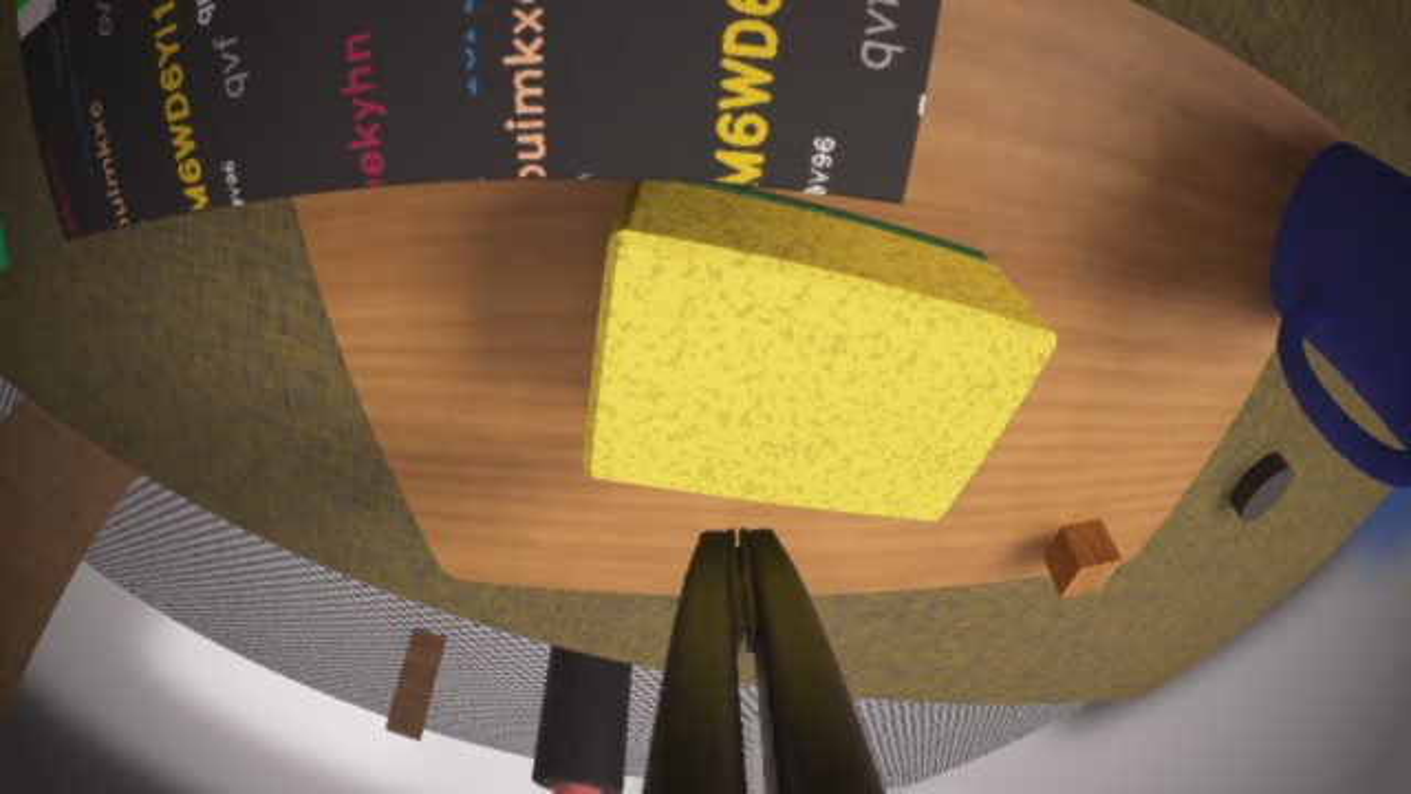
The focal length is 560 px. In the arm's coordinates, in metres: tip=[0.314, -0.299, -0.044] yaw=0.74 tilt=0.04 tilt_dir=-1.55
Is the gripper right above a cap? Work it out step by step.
Cap: pixel (1262, 486)
Where the gripper would land: (731, 437)
Error right in the picture ≈ 0.273 m
Error up in the picture ≈ -0.034 m
Picture right, in the arm's axes = (cos(yaw), sin(yaw)) = (cos(0.74), sin(0.74)) = (0.738, 0.674)
Picture up, in the arm's axes = (-sin(yaw), cos(yaw)) = (-0.674, 0.738)
Move = error right × picture right + error up × picture up = 0.273 × (0.738, 0.674) + (-0.034) × (-0.674, 0.738) = (0.224, 0.159) m
Goal = tip + move = (0.314, -0.299) + (0.224, 0.159) = (0.538, -0.140) m
Distance to move = √(0.224² + 0.159²) = 0.275 m
Lined up (within 0.02 m)? 0.275 ≥ 0.02, so no
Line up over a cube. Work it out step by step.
Cube: pixel (1081, 559)
Where the gripper would land: (731, 437)
Error right in the picture ≈ 0.147 m
Error up in the picture ≈ -0.056 m
Picture right, in the arm's axes = (cos(yaw), sin(yaw)) = (cos(0.74), sin(0.74)) = (0.738, 0.674)
Picture up, in the arm's axes = (-sin(yaw), cos(yaw)) = (-0.674, 0.738)
Move = error right × picture right + error up × picture up = 0.147 × (0.738, 0.674) + (-0.056) × (-0.674, 0.738) = (0.146, 0.058) m
Goal = tip + move = (0.314, -0.299) + (0.146, 0.058) = (0.460, -0.241) m
Distance to move = √(0.146² + 0.058²) = 0.157 m
Already lined up (within 0.02 m)? 0.157 ≥ 0.02, so no
